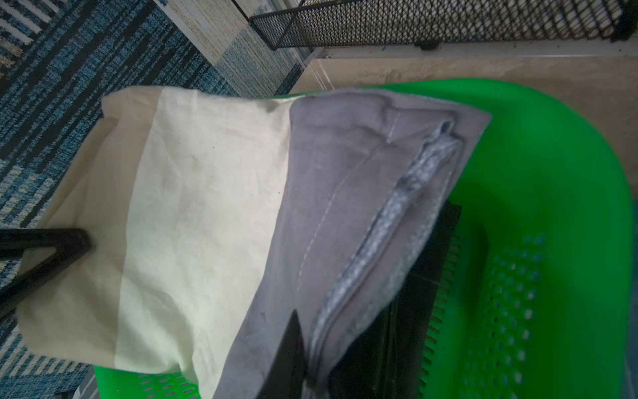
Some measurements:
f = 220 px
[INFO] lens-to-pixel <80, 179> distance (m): 0.177
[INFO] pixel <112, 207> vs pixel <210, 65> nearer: pixel <112, 207>
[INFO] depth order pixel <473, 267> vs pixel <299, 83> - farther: pixel <299, 83>
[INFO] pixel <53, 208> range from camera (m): 0.172
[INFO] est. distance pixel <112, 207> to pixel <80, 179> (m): 0.034
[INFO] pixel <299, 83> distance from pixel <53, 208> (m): 0.353
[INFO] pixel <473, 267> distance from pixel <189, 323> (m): 0.215
